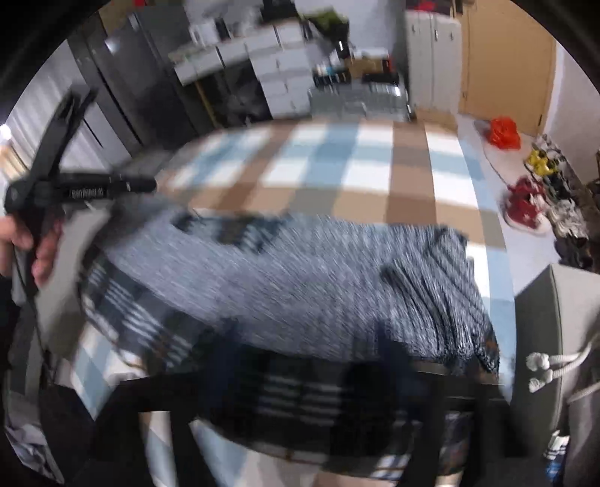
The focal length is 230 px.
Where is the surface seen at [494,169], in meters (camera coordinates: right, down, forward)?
(0.950, -0.462, 0.816)

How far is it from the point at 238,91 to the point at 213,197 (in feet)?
4.610

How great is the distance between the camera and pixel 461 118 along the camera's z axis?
3.564 ft

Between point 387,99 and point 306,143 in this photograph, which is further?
point 387,99

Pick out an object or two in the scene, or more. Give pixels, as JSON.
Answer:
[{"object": "large grey-blue knitted sweater", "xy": [300, 285]}, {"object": "red bag", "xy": [504, 133]}]

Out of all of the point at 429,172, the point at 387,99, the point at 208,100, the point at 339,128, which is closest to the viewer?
the point at 429,172

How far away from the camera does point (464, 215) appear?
23.1 cm

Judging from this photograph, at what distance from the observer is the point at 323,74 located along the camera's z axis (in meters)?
0.794

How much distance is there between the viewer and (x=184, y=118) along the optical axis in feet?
4.328

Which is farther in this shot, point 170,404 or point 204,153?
point 204,153

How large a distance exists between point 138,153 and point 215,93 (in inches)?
42.18

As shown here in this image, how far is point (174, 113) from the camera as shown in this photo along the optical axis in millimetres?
1281

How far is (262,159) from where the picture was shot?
1.210 feet

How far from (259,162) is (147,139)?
2.064 metres

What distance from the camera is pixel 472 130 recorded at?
3.276 feet

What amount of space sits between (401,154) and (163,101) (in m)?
1.825

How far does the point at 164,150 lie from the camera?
64.64 inches

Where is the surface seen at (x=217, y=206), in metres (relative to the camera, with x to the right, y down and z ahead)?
(-0.134, -0.081, 0.322)
